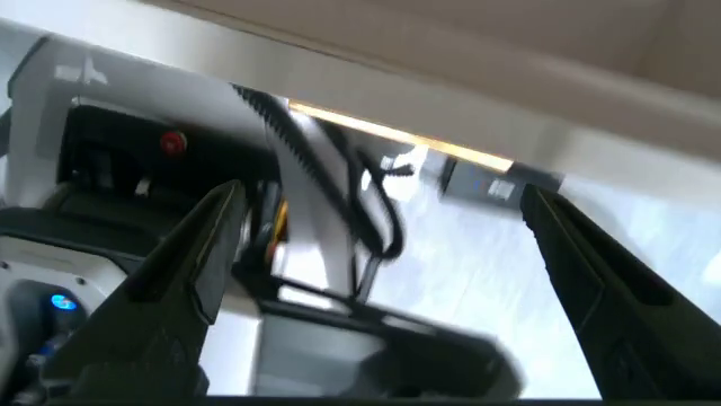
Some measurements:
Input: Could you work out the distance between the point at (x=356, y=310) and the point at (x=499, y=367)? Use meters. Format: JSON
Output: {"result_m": 0.128}
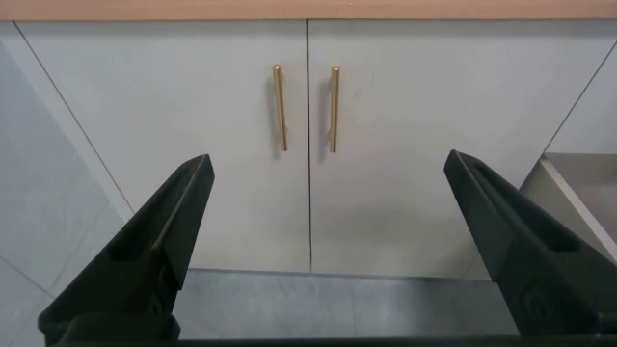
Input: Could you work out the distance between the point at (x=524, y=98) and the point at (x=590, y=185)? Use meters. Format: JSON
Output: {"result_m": 0.286}
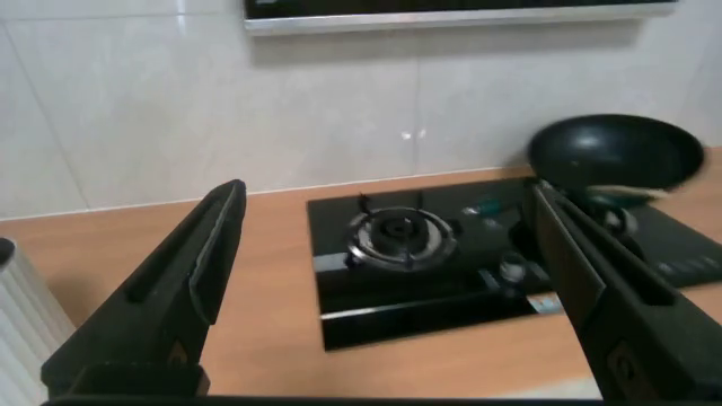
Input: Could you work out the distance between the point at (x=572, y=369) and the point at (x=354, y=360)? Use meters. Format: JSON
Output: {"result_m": 0.286}
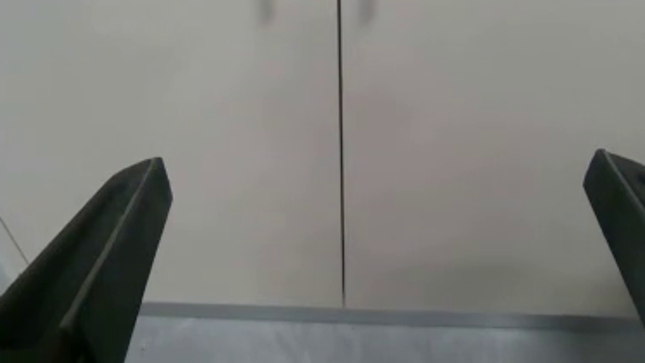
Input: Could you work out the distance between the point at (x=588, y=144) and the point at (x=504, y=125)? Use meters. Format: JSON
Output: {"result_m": 0.087}
